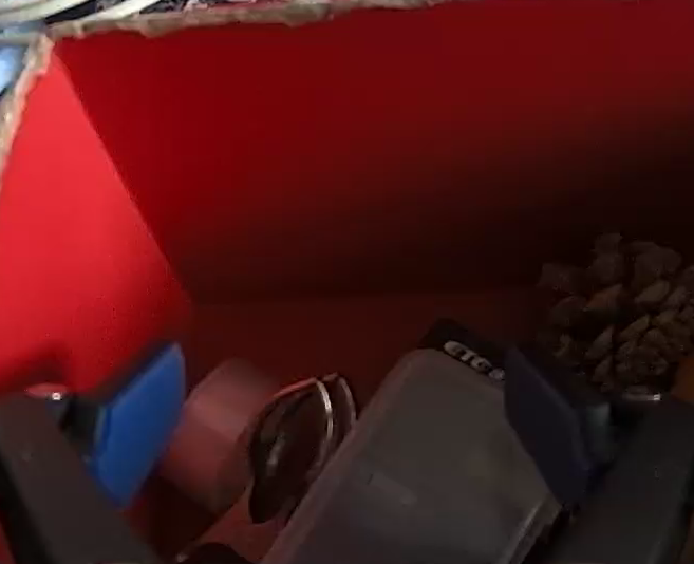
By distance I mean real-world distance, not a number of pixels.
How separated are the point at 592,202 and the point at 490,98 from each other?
5.1 centimetres

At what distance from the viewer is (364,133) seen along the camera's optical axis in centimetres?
18.6

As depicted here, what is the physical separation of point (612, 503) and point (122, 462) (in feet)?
0.228

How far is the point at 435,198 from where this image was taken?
0.206m

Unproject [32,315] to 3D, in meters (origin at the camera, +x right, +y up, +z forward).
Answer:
(-0.065, -0.008, 0.153)

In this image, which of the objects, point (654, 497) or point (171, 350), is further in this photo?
point (171, 350)

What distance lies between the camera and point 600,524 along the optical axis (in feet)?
0.239

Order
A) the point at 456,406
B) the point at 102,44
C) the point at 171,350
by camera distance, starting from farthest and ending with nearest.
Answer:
the point at 456,406, the point at 102,44, the point at 171,350

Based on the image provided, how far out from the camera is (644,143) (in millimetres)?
186

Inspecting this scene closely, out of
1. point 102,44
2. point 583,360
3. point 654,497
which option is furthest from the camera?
point 583,360

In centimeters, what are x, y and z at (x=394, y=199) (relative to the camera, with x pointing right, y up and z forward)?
(1.3, 2.2, 20.7)

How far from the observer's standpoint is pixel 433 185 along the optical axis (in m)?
0.202

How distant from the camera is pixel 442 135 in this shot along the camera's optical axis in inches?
7.30

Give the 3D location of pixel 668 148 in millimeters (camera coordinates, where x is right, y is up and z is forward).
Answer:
(82, 32, 187)

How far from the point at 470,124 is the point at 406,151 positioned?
1.8 centimetres

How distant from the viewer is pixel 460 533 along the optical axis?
17.2 cm

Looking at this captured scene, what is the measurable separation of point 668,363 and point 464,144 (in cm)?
8.0

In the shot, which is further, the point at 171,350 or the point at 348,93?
the point at 348,93

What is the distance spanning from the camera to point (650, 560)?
67 millimetres

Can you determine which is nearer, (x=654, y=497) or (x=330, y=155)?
(x=654, y=497)

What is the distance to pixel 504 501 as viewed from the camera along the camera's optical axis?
17.4 cm

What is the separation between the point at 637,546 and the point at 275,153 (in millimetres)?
144

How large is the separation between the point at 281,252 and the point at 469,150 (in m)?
0.068
